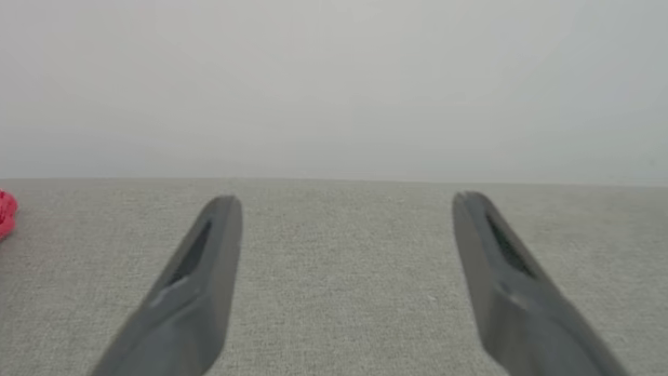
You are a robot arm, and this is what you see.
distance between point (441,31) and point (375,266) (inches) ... 12.9
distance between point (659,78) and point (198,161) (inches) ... 22.9
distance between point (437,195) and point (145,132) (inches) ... 12.8
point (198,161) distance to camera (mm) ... 600
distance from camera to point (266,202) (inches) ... 16.6
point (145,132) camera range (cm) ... 57.5
